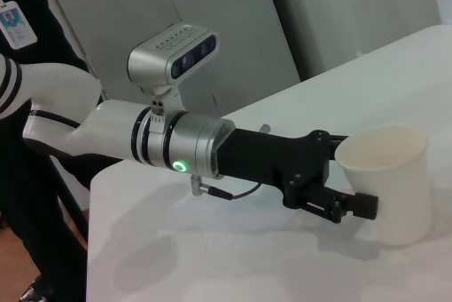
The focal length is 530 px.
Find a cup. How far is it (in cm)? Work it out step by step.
Pixel: (390, 182)
Edges: (379, 128), (390, 245)
Span in pixels = sqrt((390 - 379)^2 + (245 - 128)^2) = 118 px
True span ≈ 9.8 cm
Distance from the camera = focal length * true span / span in pixels = 530 * 9.8 / 118 = 44.0 cm
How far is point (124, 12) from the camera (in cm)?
221.9
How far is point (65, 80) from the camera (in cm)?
52.0
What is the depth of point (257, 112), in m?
0.802
